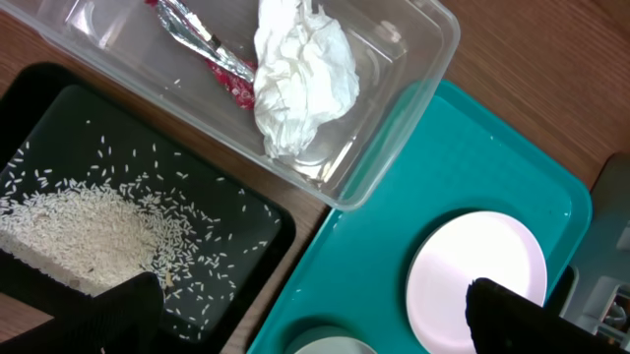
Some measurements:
How far does the teal tray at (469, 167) sit to either side of the jaws? No need to be exact. Spell it out.
seven inches right
How far off is the white tissue from the hand's fingertips? No need to be exact. Spell it out.
nine inches
Report the distance the teal tray lies ahead of the fingertips along the gripper's heading. No need to be exact. Spell it out.
eleven inches
